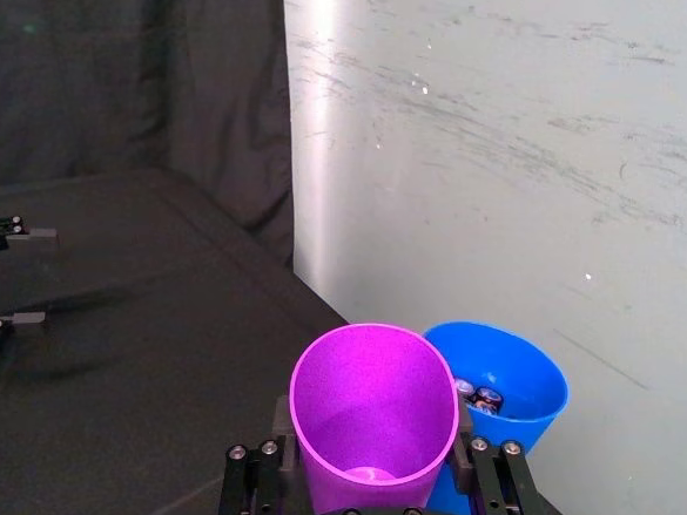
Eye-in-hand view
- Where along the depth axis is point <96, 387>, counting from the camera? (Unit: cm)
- approx. 38cm
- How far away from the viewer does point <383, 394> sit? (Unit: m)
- approx. 0.17m
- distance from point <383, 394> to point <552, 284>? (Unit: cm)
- approx. 50cm
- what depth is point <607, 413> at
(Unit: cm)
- approx. 58cm
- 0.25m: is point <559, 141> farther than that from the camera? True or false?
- true
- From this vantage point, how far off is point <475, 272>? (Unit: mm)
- approx. 701mm
